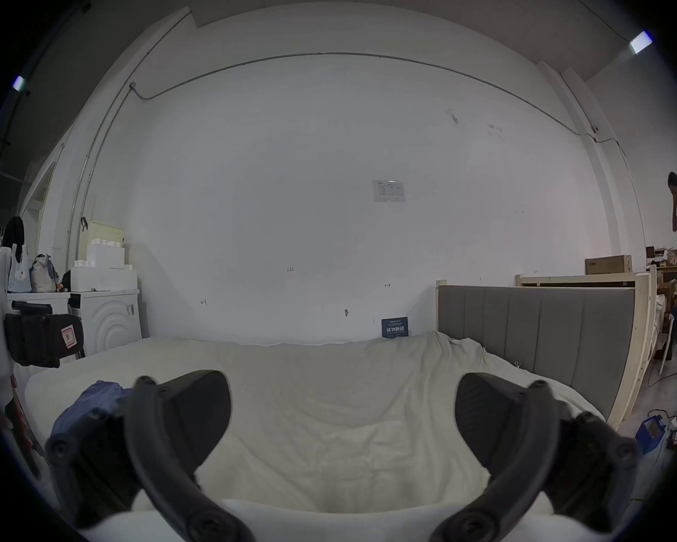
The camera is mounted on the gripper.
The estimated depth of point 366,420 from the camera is 46cm.
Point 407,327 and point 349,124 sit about 153cm from each other.
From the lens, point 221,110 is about 136cm away.
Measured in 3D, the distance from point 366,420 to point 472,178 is 177cm.
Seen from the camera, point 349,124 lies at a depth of 138cm.
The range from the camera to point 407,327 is 132cm.
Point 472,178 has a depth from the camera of 140cm.
